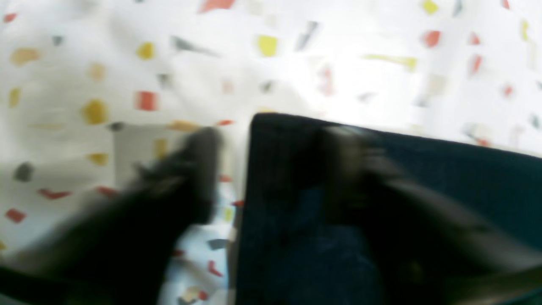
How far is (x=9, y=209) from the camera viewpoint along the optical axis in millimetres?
94
